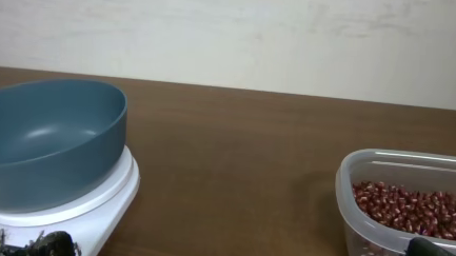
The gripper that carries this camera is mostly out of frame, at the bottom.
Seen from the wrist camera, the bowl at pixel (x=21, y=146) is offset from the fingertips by 24 cm left.
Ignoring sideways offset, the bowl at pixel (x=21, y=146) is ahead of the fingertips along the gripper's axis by 25 cm.
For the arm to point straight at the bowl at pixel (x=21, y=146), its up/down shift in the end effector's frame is 10 cm down.
